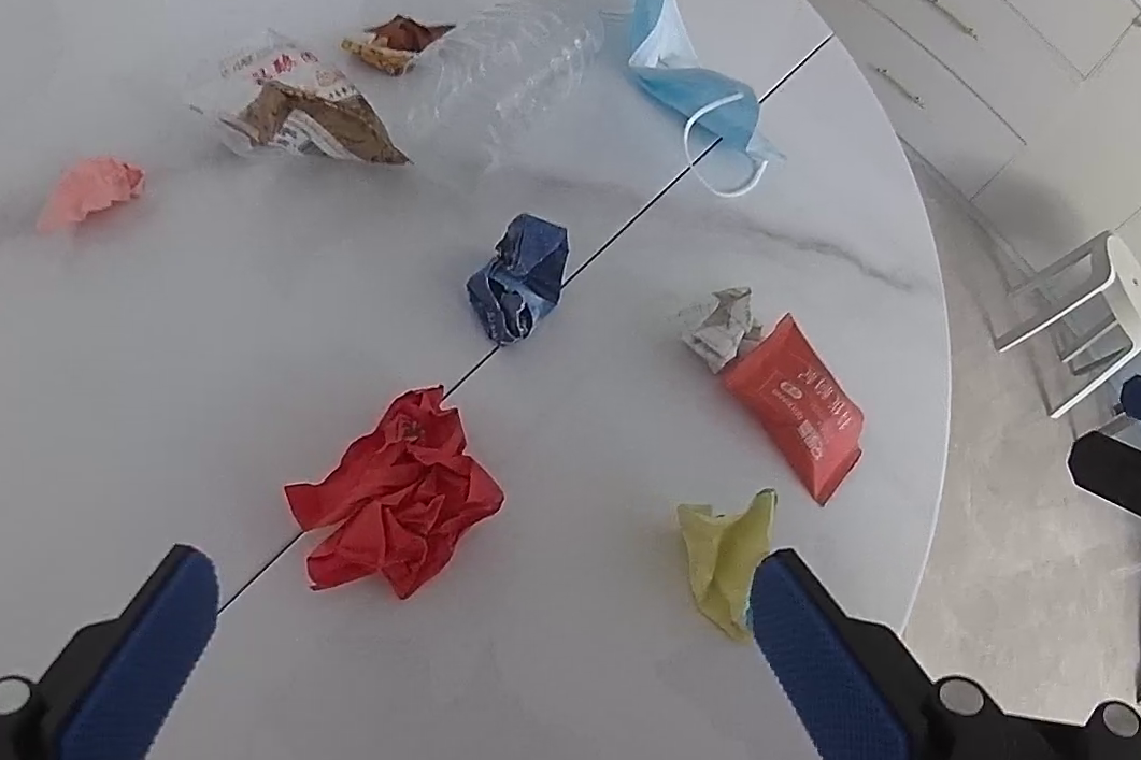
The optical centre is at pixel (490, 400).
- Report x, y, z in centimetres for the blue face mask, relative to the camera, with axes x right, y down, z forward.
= (12.0, -17.5, 35.3)
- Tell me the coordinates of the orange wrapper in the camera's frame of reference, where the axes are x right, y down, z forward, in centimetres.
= (14.4, 1.1, 28.0)
